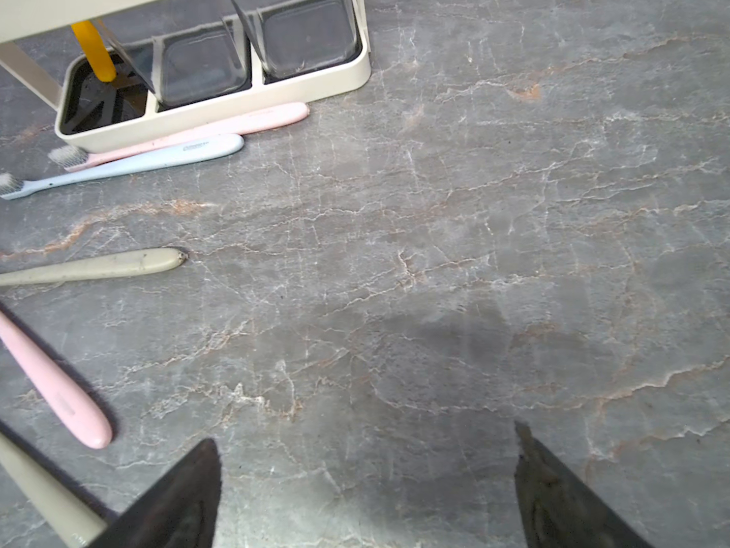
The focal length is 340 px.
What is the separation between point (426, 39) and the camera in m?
0.253

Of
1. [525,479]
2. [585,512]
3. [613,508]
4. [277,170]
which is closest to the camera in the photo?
[585,512]

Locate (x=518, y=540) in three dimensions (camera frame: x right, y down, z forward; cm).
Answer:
(6.7, 10.7, 15.0)

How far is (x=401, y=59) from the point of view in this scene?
0.250 metres

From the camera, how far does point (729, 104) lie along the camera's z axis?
0.206m

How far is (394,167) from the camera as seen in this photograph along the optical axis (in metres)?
0.220

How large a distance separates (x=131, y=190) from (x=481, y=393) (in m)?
0.258

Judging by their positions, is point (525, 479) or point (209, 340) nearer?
point (525, 479)

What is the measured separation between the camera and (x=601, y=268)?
0.183 m

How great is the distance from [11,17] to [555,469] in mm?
289

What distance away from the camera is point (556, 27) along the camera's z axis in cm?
24.2

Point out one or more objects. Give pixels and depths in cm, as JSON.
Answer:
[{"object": "grey marbled tabletop", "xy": [562, 235], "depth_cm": 19.2}, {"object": "pink toothbrush", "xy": [201, 131], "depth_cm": 24.1}]

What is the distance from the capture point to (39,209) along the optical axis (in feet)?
0.804

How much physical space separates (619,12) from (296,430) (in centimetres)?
33.6

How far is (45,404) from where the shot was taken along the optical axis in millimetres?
197

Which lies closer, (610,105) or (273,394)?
(273,394)

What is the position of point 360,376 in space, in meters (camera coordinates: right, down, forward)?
(-0.002, 0.050, 0.180)

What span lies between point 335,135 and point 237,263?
0.104 m
